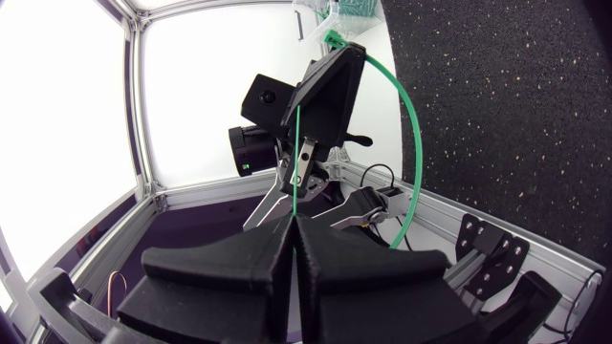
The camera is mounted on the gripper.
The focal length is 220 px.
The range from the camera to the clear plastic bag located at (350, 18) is 432 mm.
